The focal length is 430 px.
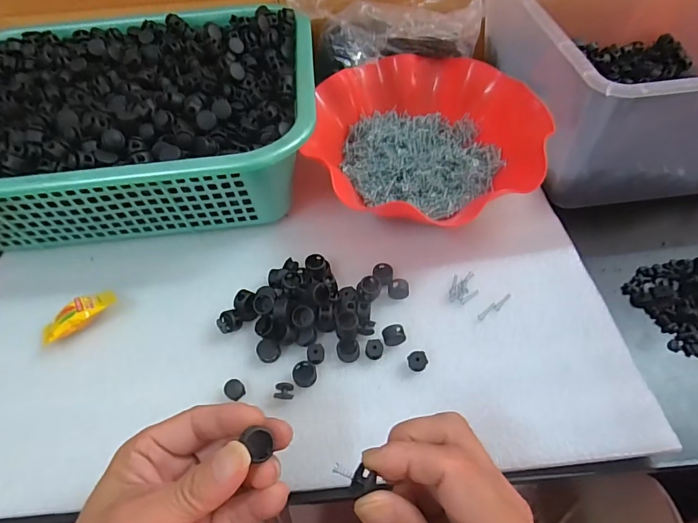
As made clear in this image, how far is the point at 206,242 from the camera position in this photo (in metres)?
0.397

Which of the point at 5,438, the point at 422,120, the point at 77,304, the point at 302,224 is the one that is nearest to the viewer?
the point at 5,438

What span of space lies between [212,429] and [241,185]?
7.56 inches

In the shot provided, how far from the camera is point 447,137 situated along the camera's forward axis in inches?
17.57

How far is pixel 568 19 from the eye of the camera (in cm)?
55.7

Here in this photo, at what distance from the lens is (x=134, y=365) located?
0.333 m

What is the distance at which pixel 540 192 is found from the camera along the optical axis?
405 millimetres

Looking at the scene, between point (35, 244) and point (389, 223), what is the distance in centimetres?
32.4

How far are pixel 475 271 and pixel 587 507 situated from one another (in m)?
0.270

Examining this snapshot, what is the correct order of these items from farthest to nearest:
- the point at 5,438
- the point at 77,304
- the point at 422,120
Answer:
the point at 422,120 > the point at 77,304 > the point at 5,438

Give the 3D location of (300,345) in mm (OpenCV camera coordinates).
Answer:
(-37, 63, 323)

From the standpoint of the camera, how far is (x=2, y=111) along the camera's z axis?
0.394m

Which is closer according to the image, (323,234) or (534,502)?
(323,234)

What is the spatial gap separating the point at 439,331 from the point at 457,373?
36 mm

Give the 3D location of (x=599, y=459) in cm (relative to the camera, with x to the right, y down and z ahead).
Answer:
(15.6, 12.4, 26.7)

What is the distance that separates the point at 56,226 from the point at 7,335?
9.7 cm

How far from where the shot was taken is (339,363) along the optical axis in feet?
1.050

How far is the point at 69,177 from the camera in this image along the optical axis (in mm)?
317

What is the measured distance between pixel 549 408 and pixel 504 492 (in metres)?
0.116

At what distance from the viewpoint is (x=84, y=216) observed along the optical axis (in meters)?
0.360

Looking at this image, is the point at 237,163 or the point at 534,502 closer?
the point at 237,163

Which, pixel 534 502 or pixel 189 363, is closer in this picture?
pixel 189 363

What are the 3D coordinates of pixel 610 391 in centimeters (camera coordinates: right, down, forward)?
(17.8, 8.8, 29.0)
